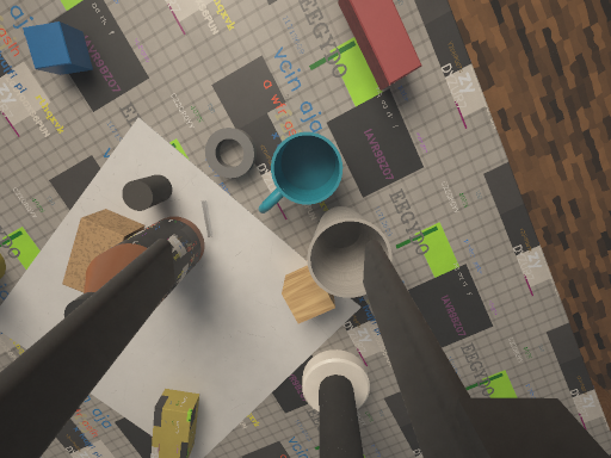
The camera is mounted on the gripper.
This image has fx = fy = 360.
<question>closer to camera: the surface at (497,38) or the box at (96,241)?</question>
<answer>box at (96,241)</answer>
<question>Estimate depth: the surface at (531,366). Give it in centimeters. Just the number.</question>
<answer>48.3</answer>
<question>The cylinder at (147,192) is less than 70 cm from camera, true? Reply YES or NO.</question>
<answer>YES</answer>
